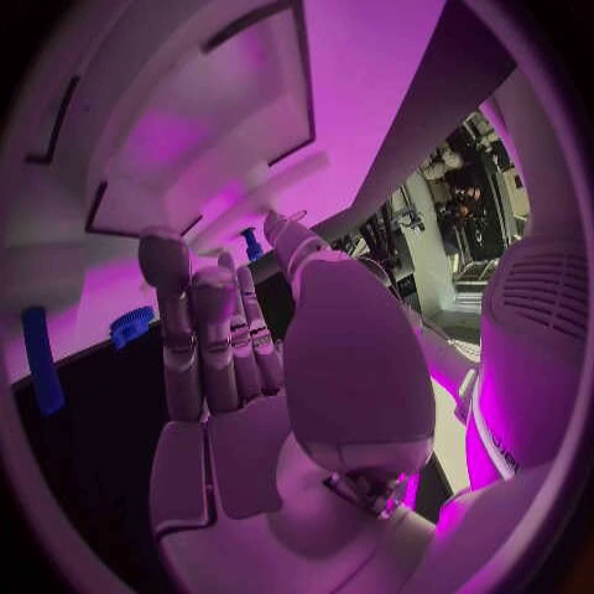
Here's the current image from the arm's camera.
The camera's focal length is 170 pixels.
Would the surface at 282,203 be more than 8 cm from the camera in this shot? -> yep
Depth-wise, the surface at 397,166 or the surface at 239,230: which comes first? -> the surface at 239,230
what depth is the surface at 204,251 at
Answer in centimeters. -> 12.5 cm
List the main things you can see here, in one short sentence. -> I can see a jointed robot hand, a few blue pieces, a dark surface, pale panels with black edge markings, and a cluttered background.
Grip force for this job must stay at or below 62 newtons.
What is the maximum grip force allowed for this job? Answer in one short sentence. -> The maximum grip force allowed is 62 newtons.
Does the blue peg at 253,243 fall at a range of less than 30 cm from the camera? -> yep
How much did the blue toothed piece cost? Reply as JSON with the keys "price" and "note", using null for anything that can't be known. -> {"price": null, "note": "The photo can't show what the piece cost."}
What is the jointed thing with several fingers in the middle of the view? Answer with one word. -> Hand
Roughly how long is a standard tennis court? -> About 24 metres (78 feet)
